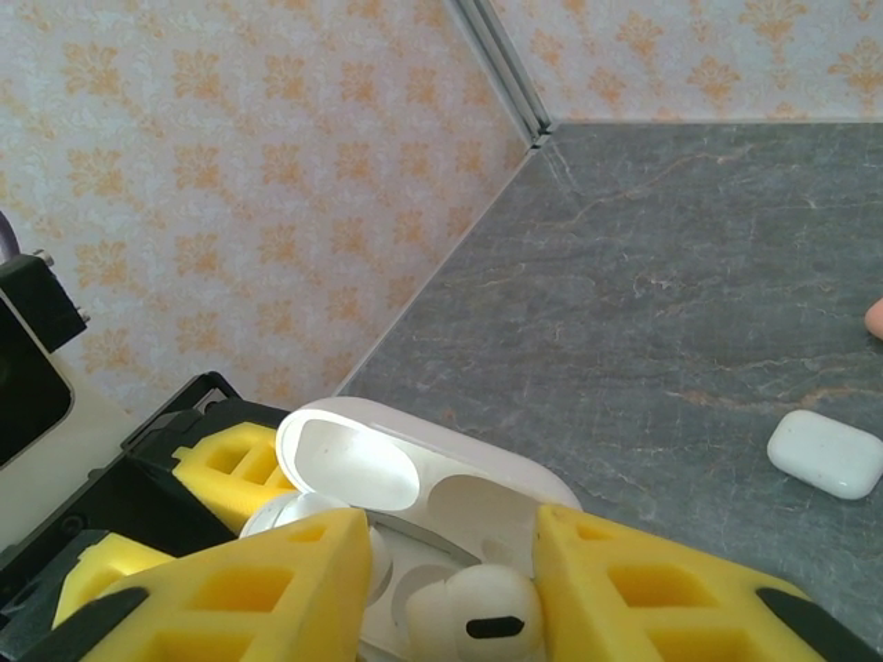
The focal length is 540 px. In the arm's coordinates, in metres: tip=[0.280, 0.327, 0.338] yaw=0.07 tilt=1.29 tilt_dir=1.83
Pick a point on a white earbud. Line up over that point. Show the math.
White earbud: pixel (483, 614)
Where the gripper would land: (494, 559)
Offset right in the picture ≈ 0.008 m (as if seen from straight overhead; perspective puts the point's pixel left of the landing spot)
Offset up in the picture ≈ -0.016 m
Picture right, in the arm's axes = (cos(yaw), sin(yaw)) = (cos(0.07), sin(0.07)) = (0.998, 0.070)
Picture up, in the arm's axes = (-sin(yaw), cos(yaw)) = (-0.070, 0.998)
Move = offset right · picture right + offset up · picture up = 0.008 · (0.998, 0.070) + (-0.016) · (-0.070, 0.998) = (0.009, -0.015) m
Goal = tip + move = (0.280, 0.327) + (0.009, -0.015) = (0.289, 0.312) m
Length of the move = √(0.009² + (-0.015)²) = 0.017 m
Already lined up (within 0.02 m)? 0.017 < 0.02, so yes
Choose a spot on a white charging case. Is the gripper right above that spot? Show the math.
White charging case: pixel (378, 458)
Where the gripper would land: (494, 559)
Offset right in the picture ≈ -0.016 m
Offset up in the picture ≈ 0.018 m
Picture right, in the arm's axes = (cos(yaw), sin(yaw)) = (cos(0.07), sin(0.07)) = (0.998, 0.070)
Picture up, in the arm's axes = (-sin(yaw), cos(yaw)) = (-0.070, 0.998)
Move = offset right · picture right + offset up · picture up = -0.016 · (0.998, 0.070) + 0.018 · (-0.070, 0.998) = (-0.017, 0.017) m
Goal = tip + move = (0.280, 0.327) + (-0.017, 0.017) = (0.263, 0.344) m
Length of the move = √((-0.017)² + 0.017²) = 0.024 m
Lined up (within 0.02 m)? 0.024 ≥ 0.02, so no
